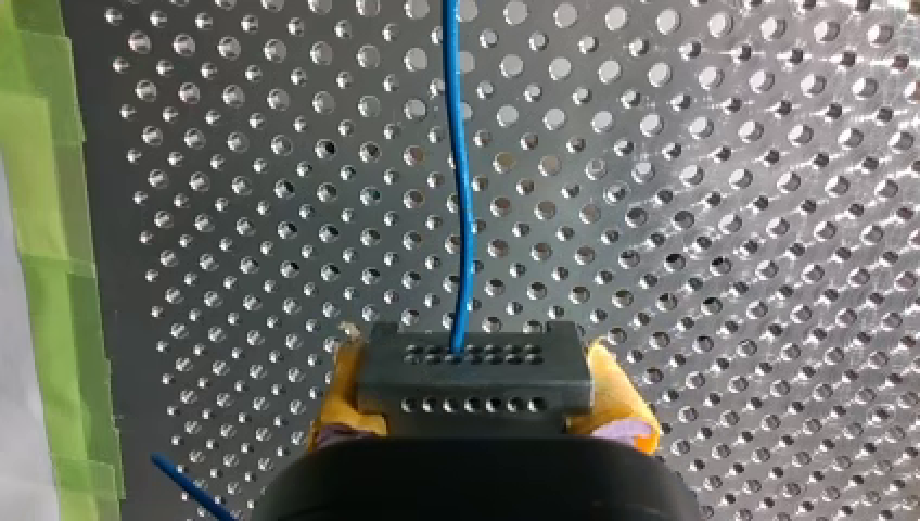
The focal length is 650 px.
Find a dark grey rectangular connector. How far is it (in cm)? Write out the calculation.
Pixel: (502, 389)
Opposite edges: (359, 378), (589, 378)
Apparent size = 589 - 359 = 230 px
Physical size ≈ 4.1 cm
Distance from the camera = focal length * physical size / apparent size = 650 * 4.1 / 230 = 11.6 cm
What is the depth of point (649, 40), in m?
0.26
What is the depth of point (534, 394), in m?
0.11
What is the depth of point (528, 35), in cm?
26.5
